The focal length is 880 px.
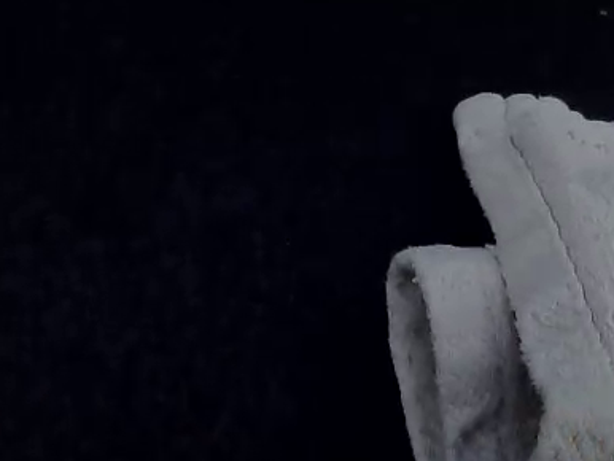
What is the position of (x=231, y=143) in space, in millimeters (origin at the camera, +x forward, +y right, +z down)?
(206, -18, -20)

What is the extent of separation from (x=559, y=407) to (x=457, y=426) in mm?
20

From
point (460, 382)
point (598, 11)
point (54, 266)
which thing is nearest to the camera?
point (460, 382)

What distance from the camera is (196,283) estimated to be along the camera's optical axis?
18.9cm

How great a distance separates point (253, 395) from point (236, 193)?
0.047 m

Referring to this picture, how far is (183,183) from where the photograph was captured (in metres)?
0.199

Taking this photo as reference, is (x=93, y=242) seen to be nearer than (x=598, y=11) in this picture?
Yes

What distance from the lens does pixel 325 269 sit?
0.194m

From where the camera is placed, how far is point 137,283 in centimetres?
18.7

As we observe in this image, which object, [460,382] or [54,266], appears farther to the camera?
[54,266]

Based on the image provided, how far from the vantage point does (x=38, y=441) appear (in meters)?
0.169

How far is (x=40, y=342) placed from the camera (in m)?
0.178

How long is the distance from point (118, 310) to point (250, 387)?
3.3 cm

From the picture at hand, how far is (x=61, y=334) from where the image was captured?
0.180 meters

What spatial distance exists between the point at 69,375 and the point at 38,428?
0.013 m

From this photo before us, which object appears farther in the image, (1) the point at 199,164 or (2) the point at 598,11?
(2) the point at 598,11

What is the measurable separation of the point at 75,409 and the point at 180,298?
0.111ft

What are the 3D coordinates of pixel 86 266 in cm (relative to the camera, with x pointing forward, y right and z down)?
(18.7, -4.8, 0.8)

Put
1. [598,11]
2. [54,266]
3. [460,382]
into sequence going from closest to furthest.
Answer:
[460,382], [54,266], [598,11]

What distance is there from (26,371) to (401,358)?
7.9 cm

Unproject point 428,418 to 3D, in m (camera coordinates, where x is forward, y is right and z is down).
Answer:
(0.170, 0.024, 0.037)

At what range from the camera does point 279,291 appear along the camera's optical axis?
19.0 cm

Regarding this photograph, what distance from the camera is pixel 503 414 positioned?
0.541ft
